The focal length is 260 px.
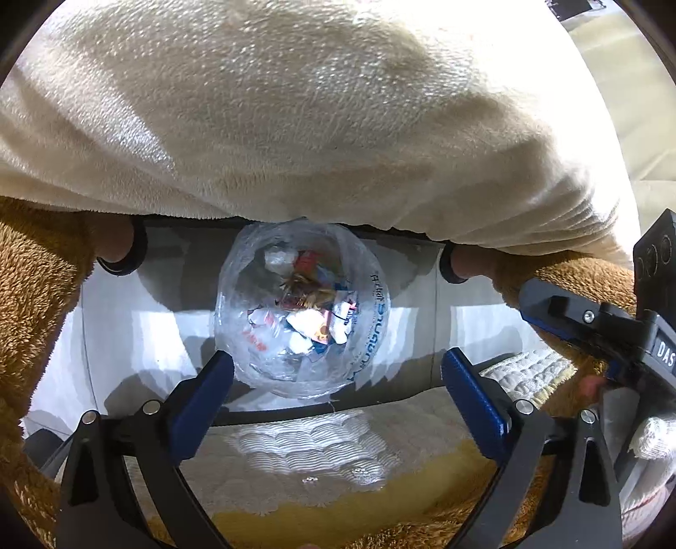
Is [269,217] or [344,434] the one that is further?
[344,434]

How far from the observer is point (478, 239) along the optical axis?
20.7 centimetres

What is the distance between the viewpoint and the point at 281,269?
443 millimetres

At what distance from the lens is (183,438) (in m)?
0.061

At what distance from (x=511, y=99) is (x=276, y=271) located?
0.423 metres

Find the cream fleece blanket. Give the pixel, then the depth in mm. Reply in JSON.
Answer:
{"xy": [296, 127], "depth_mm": 65}

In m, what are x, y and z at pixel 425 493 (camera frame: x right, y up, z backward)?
(0.095, -0.234, -0.207)

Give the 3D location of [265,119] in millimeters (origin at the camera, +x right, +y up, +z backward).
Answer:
(-21, 45, -60)

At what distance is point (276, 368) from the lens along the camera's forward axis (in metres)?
0.390

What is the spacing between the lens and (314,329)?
448 mm

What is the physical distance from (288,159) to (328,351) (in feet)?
1.294

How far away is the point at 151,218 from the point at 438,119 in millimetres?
488

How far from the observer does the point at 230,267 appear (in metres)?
0.301

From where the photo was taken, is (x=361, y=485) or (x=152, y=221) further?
(x=152, y=221)

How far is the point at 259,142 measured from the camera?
2.77 inches

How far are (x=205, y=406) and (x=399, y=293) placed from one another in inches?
20.58

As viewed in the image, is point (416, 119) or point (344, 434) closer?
point (416, 119)

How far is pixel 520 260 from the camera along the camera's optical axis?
321mm

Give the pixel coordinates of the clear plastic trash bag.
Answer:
(298, 308)
